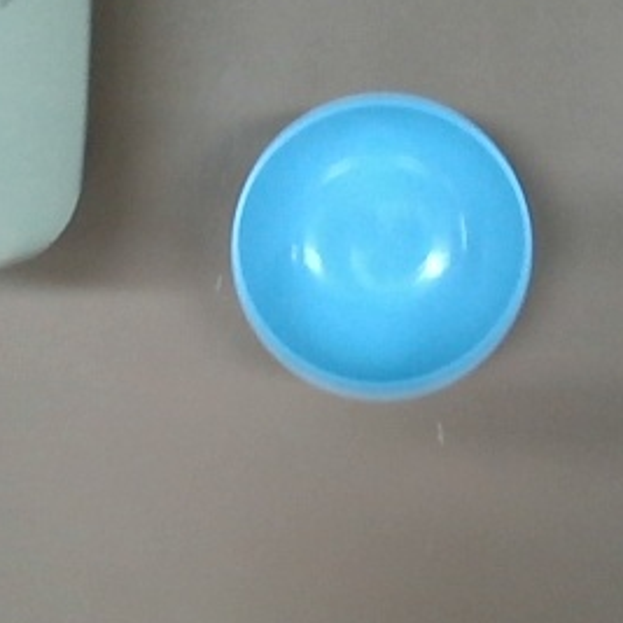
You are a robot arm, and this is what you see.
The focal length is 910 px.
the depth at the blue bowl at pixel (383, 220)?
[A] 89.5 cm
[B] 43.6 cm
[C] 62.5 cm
[B]
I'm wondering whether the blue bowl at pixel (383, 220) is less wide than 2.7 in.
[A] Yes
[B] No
[B]
